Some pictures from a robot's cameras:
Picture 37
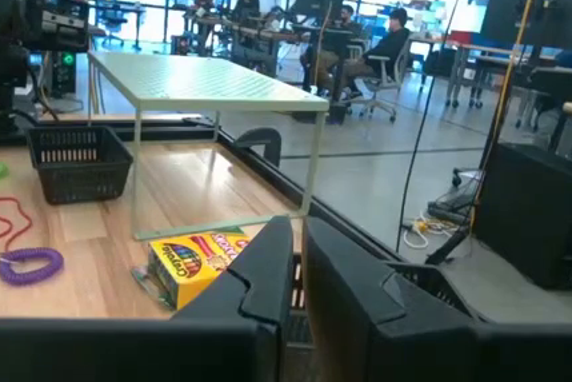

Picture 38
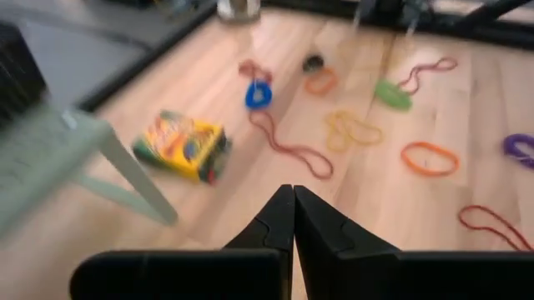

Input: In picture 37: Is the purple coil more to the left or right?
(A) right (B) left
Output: B
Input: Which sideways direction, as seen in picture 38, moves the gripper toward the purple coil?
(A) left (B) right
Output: B
